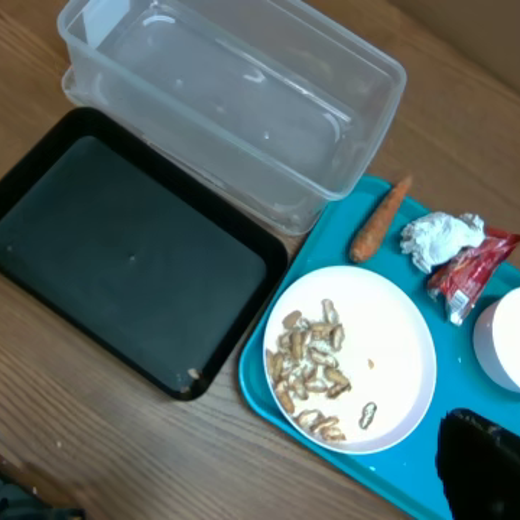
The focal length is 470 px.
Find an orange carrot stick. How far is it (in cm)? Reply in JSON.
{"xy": [367, 243], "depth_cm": 50.4}
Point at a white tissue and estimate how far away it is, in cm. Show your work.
Position in the image: (438, 233)
Edges: (408, 254), (476, 216)
Size in pixels = sqrt((476 - 408)**2 + (254 - 216)**2) = 78 px
Real size ~ 8.6 cm
Distance = focal length * real size / size in pixels = 470 * 8.6 / 78 = 51.8 cm
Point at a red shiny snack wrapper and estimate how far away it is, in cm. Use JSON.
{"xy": [461, 279], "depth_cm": 51.4}
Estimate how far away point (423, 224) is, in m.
0.518
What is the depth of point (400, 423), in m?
0.471
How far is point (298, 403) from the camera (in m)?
0.455
